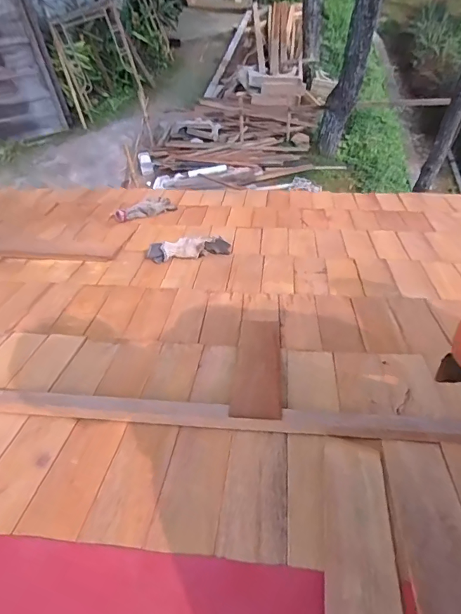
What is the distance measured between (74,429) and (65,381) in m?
0.119

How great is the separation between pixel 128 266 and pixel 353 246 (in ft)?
2.042

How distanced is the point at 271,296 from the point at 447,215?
2.505 ft

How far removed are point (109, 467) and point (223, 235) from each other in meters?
0.822

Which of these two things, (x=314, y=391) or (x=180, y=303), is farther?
(x=180, y=303)

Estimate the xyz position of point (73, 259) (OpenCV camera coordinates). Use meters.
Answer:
(-0.420, -0.127, 1.078)

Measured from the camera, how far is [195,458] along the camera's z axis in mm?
553

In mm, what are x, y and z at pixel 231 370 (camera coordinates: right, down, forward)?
(2, 109, 690)

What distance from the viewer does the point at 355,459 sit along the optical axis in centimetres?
54.0

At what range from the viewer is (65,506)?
50.8cm

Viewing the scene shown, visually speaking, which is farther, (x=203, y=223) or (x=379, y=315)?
(x=203, y=223)

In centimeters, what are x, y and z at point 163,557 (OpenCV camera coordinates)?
(-7.5, 27.9, 45.0)

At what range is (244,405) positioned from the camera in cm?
60.5

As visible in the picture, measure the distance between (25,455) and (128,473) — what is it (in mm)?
159

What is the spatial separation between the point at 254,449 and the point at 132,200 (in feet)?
3.457

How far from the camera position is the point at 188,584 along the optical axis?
0.429 meters

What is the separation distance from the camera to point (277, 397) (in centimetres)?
62.4

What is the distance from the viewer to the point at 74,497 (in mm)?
519

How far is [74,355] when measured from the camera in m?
0.763

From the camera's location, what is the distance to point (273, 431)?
591mm

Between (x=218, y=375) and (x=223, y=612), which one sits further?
(x=218, y=375)

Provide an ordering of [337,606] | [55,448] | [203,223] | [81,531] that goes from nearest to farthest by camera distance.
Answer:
[337,606] → [81,531] → [55,448] → [203,223]

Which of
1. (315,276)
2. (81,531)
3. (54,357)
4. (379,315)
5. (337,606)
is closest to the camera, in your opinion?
(337,606)
